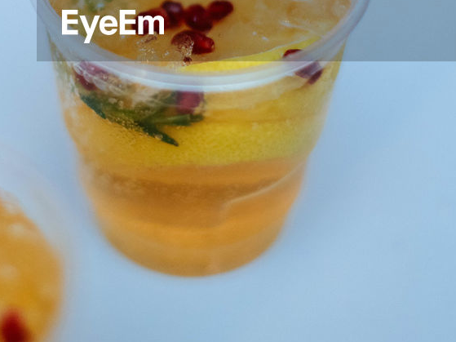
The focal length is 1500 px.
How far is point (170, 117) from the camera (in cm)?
32.6
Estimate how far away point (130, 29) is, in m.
0.355
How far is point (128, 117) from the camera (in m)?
0.330
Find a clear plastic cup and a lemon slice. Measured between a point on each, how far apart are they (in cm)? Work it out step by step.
Clear plastic cup: at (238, 105), depth ≈ 32.7 cm
Lemon slice: at (248, 59), depth ≈ 33.3 cm
Difference in the image plane ≈ 1.0 cm
Depth difference = 33.3 − 32.7 = 0.6 cm
Total distance = √(difference in the image plane² + depth difference²) = √(1.0² + 0.6²) = 1.2 cm
